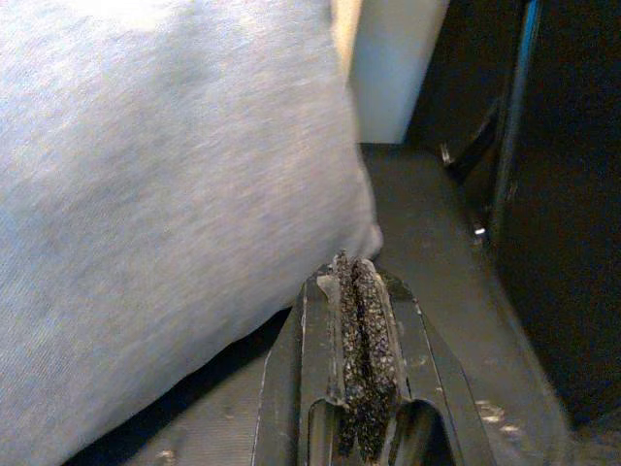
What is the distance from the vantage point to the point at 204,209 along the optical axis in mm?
182

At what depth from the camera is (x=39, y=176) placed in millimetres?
136

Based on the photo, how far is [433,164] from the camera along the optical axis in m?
0.464

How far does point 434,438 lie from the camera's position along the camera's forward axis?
65 millimetres

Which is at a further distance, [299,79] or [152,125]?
[299,79]

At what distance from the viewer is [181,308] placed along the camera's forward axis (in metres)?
0.184

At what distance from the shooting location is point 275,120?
200mm

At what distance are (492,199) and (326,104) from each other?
258 millimetres

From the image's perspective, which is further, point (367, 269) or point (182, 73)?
point (182, 73)

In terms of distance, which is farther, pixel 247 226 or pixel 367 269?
pixel 247 226

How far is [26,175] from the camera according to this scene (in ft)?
0.439

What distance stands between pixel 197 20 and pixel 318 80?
70 mm

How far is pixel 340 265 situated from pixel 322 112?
139mm

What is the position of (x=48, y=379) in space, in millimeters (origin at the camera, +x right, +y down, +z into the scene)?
(-104, 59, 154)

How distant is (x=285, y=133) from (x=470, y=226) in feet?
0.860

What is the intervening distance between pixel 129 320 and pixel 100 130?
81 mm

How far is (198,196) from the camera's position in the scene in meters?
0.180

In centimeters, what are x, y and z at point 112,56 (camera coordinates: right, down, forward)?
(-7.7, -6.6, 15.0)

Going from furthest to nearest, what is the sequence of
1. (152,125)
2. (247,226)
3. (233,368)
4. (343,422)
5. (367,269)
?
(233,368), (247,226), (152,125), (367,269), (343,422)

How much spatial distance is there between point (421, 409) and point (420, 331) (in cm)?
1.6

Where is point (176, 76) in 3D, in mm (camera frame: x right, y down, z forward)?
(-57, -64, 164)

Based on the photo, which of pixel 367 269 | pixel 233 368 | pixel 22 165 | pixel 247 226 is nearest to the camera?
pixel 367 269

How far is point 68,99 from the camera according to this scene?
0.464 feet
